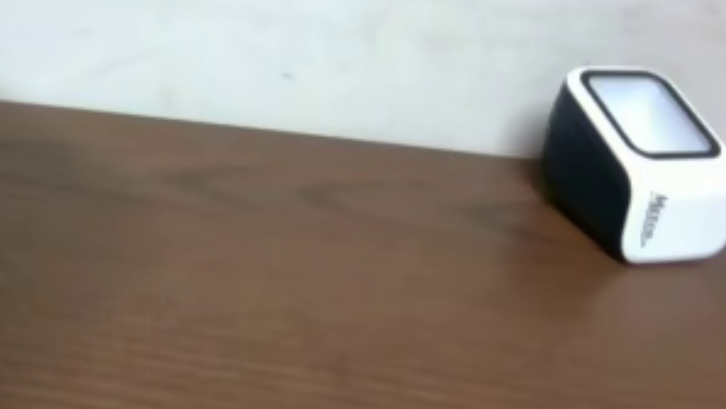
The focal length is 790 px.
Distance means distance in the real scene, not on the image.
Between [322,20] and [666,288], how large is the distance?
11.38 inches

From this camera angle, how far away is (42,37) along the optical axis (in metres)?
0.569

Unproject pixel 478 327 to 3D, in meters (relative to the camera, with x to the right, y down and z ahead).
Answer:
(0.059, 0.066, 0.434)

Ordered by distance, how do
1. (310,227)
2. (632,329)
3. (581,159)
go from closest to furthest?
(632,329), (310,227), (581,159)

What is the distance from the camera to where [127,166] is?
0.525 metres

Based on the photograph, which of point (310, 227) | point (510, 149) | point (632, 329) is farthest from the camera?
point (510, 149)

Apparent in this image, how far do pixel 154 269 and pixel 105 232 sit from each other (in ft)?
0.154

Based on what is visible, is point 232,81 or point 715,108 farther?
point 715,108

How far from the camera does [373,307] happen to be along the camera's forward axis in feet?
1.417

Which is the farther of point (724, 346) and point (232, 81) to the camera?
point (232, 81)

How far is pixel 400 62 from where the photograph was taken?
23.79 inches

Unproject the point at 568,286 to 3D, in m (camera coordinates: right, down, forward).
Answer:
(0.118, 0.049, 0.491)

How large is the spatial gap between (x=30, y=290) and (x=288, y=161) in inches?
9.25

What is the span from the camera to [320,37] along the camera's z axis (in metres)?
0.591

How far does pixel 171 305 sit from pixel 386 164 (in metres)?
0.244

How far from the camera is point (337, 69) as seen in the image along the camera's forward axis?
0.603 m

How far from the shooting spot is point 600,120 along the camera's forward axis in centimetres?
52.8

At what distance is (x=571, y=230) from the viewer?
0.557 m

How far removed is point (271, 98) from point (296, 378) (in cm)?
29.3

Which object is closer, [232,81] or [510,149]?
[232,81]

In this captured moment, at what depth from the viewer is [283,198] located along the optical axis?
0.525 metres

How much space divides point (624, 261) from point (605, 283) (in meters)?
0.034

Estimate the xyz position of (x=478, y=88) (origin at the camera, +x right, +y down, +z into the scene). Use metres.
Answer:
(0.082, -0.085, 0.620)
